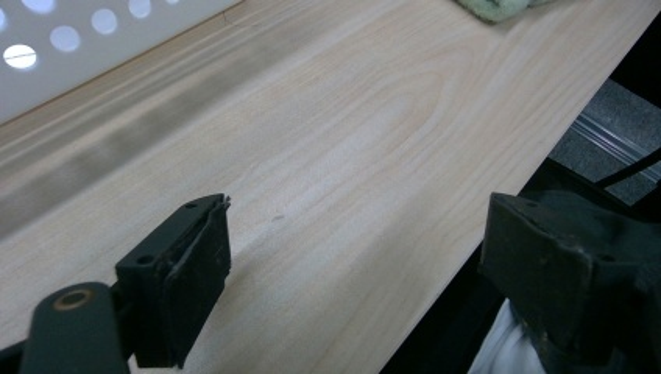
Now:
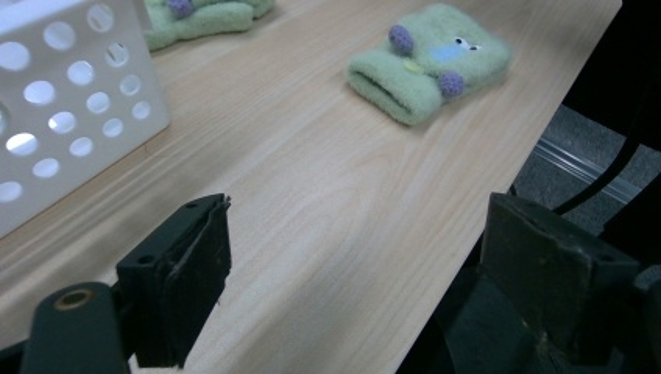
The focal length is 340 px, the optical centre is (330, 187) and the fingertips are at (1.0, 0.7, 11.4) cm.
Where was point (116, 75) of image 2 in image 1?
out of view
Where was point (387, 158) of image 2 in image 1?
[470, 50]
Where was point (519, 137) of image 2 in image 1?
[609, 46]
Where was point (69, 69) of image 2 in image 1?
out of view
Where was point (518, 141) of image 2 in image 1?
[607, 48]
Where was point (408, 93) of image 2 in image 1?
out of view
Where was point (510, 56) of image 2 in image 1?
out of view
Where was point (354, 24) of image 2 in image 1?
out of view
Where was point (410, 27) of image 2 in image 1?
out of view
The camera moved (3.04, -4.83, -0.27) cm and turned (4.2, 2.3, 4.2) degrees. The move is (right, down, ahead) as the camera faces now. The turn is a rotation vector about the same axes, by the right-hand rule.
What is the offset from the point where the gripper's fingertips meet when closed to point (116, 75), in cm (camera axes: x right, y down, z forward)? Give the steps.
In image 1: out of view, so can't triangulate
Depth by eye ~ 13.6 cm
Right of the camera = (x - centre x) * depth / focal length = (116 - 330) * 13.6 / 340 = -8.6 cm
Down from the camera = (y - centre y) * depth / focal length = (75 - 187) * 13.6 / 340 = -4.5 cm
Offset = (right, down, depth) - fingertips = (-8.6, -4.5, 13.6) - (1.0, 0.7, 11.4) = (-9.6, -5.2, 2.2) cm
Between the fingers? no
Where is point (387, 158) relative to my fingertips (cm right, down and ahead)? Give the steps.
In image 1: (470, 50)
Lens distortion: small
With the camera's turn undone = (470, 50) rotated by (-4.2, -2.3, -4.2) degrees = (442, 71)
Parallax in y = 71 - 158 = -87 px
Pixels from centre = 71 - 187 = -116 px
Depth = (focal length * move down - pixels from centre * move ahead) / parallax = (340 * (-4.83) - (-116) * (-0.27)) / (-87) = (-1642.2 - 31.32) / (-87) = -1673.52 / (-87) = 19.2 cm
Right of the camera = (x - centre x) * depth / focal length = (387 - 330) * 19.2 / 340 = 3.2 cm
Down from the camera = (y - centre y) * depth / focal length = (158 - 187) * 19.2 / 340 = -1.6 cm
Offset = (right, down, depth) - fingertips = (3.2, -1.6, 19.2) - (1.0, 0.7, 11.4) = (2.2, -2.3, 7.8) cm
Between the fingers? no
